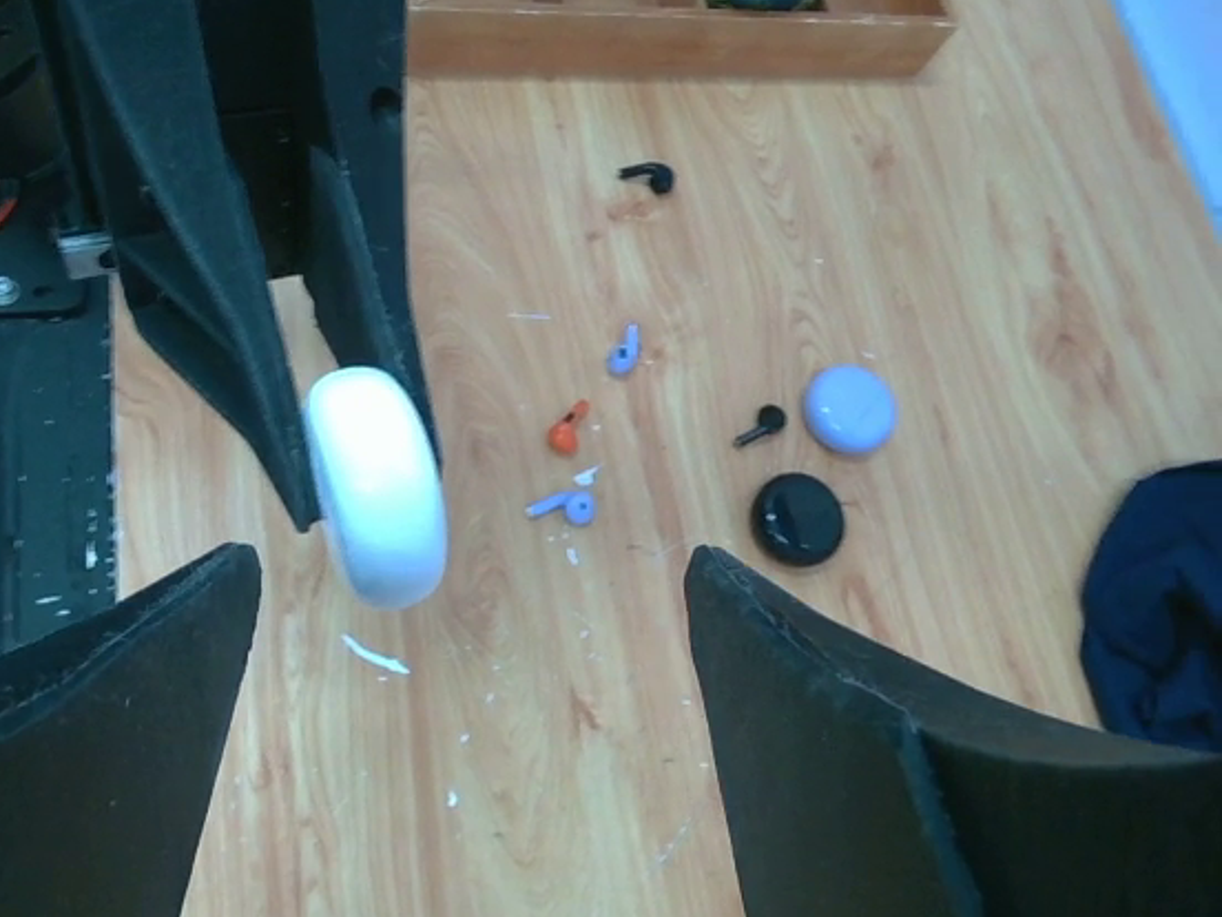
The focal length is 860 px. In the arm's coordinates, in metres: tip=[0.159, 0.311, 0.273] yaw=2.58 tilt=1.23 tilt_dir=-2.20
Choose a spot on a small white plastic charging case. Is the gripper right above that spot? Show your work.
Small white plastic charging case: pixel (368, 444)
Going straight down, the gripper lands at: (376, 696)
Offset right in the picture ≈ -0.019 m
Offset up in the picture ≈ 0.022 m
Picture right, in the arm's axes = (cos(yaw), sin(yaw)) = (cos(2.58), sin(2.58)) = (-0.846, 0.533)
Picture up, in the arm's axes = (-sin(yaw), cos(yaw)) = (-0.533, -0.846)
Move = offset right × picture right + offset up × picture up = -0.019 × (-0.846, 0.533) + 0.022 × (-0.533, -0.846) = (0.004, -0.029) m
Target = tip + move = (0.159, 0.311) + (0.004, -0.029) = (0.163, 0.282) m
Distance to move = √(0.004² + (-0.029)²) = 0.029 m
Lined up (within 0.02 m)? 0.029 ≥ 0.02, so no
